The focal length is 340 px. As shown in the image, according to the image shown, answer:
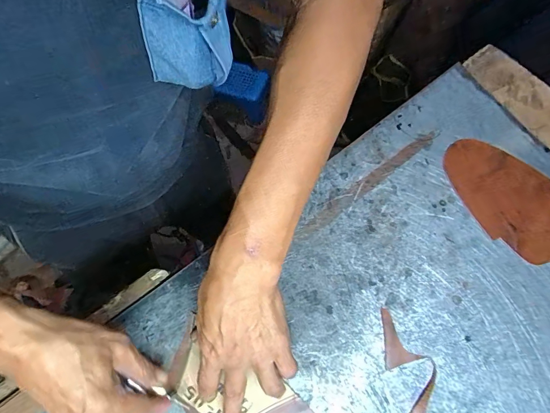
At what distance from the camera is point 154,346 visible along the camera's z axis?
0.36 m

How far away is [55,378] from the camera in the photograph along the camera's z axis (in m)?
0.25

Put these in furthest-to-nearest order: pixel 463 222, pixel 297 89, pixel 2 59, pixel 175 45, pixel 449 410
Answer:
pixel 463 222 > pixel 449 410 > pixel 297 89 > pixel 175 45 > pixel 2 59

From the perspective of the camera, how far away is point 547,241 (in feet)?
1.32

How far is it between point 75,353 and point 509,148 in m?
0.51

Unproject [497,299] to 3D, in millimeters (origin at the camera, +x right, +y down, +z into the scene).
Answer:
(244, 102, 383)

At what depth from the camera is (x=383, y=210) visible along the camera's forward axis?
16.31 inches

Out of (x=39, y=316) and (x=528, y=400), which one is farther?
(x=528, y=400)

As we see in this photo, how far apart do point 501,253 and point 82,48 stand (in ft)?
1.47

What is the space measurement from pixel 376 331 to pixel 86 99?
0.34 m

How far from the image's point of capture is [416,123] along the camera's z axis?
1.483 ft

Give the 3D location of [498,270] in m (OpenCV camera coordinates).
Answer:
(0.252, 0.072, 0.393)

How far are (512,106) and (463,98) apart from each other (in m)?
0.07

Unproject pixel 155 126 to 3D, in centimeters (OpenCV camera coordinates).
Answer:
(-10.9, -7.3, 31.2)

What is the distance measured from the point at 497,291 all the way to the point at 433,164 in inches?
6.31

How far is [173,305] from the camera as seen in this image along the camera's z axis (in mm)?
369

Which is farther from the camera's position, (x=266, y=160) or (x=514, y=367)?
(x=514, y=367)

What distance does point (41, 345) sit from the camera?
0.820 ft

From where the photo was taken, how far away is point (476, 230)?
1.333ft

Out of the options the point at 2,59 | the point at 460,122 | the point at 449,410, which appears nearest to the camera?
the point at 2,59

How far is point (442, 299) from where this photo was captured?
383 millimetres

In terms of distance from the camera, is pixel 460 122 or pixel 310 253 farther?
pixel 460 122

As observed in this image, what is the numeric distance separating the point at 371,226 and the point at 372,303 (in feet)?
0.29
